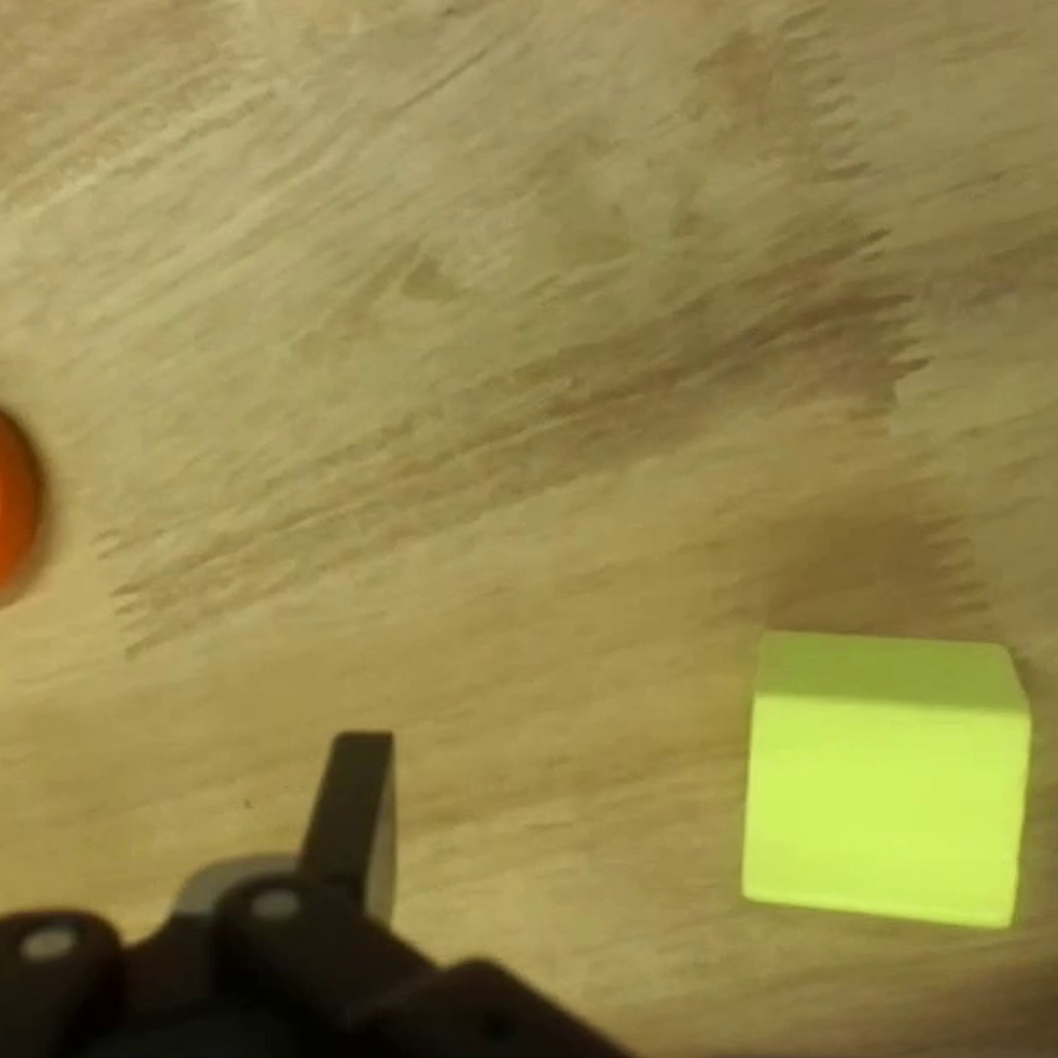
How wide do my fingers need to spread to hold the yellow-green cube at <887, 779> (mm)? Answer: 34 millimetres.
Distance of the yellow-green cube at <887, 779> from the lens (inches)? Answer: 6 inches.
